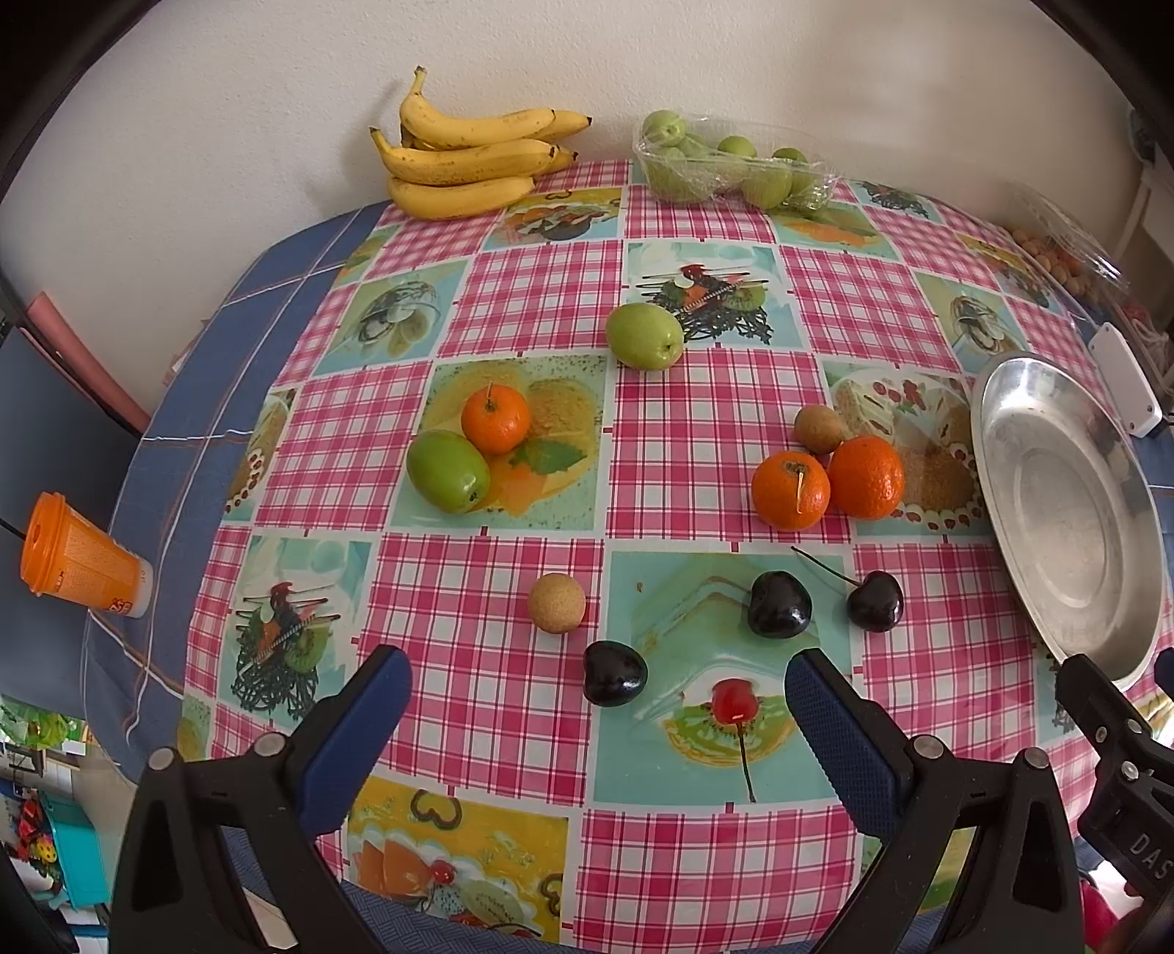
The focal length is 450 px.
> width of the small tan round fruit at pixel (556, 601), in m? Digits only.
0.024
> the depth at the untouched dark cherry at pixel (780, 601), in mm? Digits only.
171
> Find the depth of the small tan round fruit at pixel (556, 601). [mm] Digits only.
182
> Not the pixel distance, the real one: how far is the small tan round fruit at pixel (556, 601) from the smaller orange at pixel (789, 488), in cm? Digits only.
10.9
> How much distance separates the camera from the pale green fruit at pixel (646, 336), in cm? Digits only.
22.2
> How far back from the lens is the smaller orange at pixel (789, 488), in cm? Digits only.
17.9
